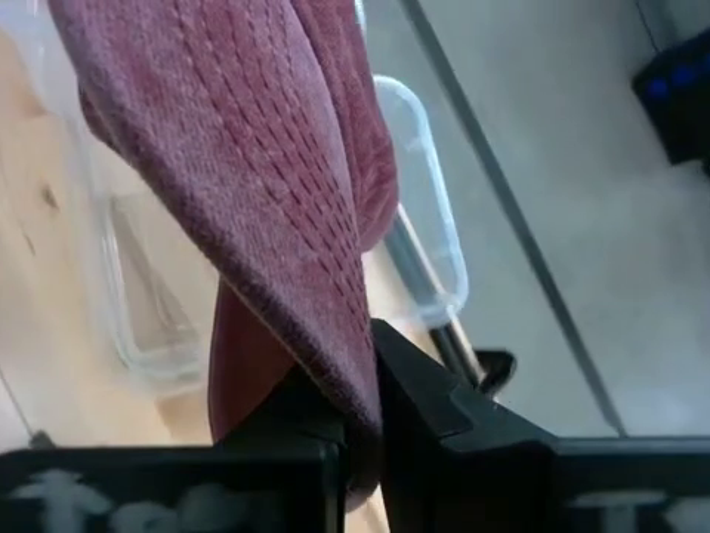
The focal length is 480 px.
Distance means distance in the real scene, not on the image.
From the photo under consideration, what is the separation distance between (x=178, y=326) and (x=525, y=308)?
1.586 meters

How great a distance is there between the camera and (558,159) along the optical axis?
202.5cm

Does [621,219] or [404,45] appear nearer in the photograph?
[404,45]

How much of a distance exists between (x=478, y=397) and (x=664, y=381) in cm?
240.0

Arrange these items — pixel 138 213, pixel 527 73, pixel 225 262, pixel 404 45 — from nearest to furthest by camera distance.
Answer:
pixel 225 262 < pixel 138 213 < pixel 404 45 < pixel 527 73

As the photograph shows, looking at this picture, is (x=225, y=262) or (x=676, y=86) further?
(x=676, y=86)

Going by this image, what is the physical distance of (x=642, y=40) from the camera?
246.5 centimetres

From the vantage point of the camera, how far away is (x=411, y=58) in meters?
1.757

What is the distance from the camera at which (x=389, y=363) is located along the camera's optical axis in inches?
3.23

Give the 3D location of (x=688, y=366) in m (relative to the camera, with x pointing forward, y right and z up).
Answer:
(2.154, 1.424, -0.428)

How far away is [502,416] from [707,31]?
2666 mm

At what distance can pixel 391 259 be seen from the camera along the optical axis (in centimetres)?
41.2

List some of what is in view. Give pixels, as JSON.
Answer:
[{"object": "fabric", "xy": [268, 193]}]

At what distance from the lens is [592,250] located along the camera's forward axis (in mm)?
2014

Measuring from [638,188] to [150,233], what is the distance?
2.351 metres

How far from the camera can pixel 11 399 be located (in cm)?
33.5

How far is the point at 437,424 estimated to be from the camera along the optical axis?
63 mm

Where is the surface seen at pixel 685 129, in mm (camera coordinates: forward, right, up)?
(2266, 1490, 619)
